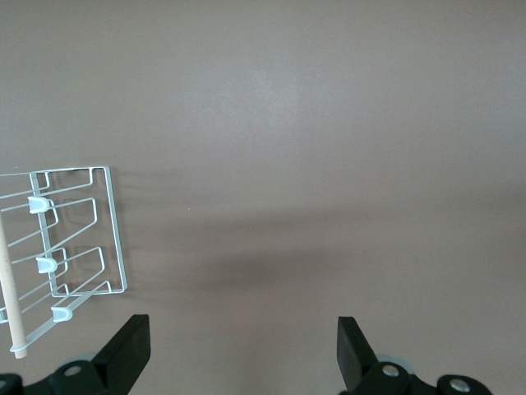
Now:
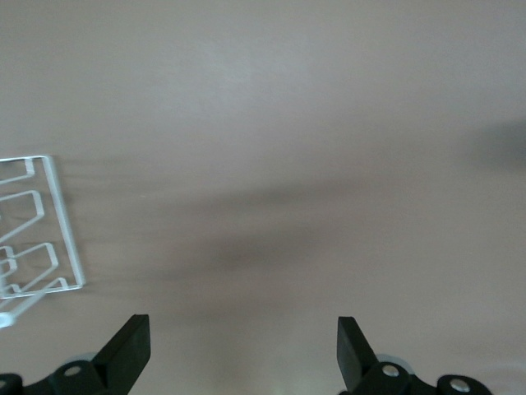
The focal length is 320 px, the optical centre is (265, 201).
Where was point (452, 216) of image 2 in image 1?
[488, 245]
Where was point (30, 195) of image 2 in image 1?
[89, 202]
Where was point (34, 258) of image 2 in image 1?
[84, 261]
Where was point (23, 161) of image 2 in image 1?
[85, 171]
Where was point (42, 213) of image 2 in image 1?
[96, 220]
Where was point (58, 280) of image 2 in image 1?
[105, 283]
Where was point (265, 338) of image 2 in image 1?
[294, 355]
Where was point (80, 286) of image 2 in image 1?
[123, 291]
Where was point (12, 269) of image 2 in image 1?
[65, 270]
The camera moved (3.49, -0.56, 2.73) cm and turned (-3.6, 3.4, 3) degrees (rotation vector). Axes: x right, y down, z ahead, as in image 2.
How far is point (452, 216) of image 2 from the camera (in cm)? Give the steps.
Same point in image 1: (488, 245)
Lens distortion: small
With the camera's turn undone = (488, 245) rotated by (3.6, -3.4, -3) degrees = (461, 213)
Disparity in x = 461 - 452 = 9 px, too small to triangulate
Estimated depth ≈ 56.2 cm
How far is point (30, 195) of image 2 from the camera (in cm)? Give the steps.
Same point in image 1: (89, 202)
Lens distortion: small
With the camera's turn undone = (89, 202) rotated by (3.6, -3.4, -3) degrees = (63, 192)
Disparity in x = 63 - 30 = 33 px
Pixels from centre = 63 - 265 = -202 px
Depth = (focal length · move right - pixels from centre · move ahead) / disparity = (320 · 3.49 - (-202) · 2.73) / 33 = (1116.8 - (-551.46)) / 33 = 1668.26 / 33 = 50.6 cm
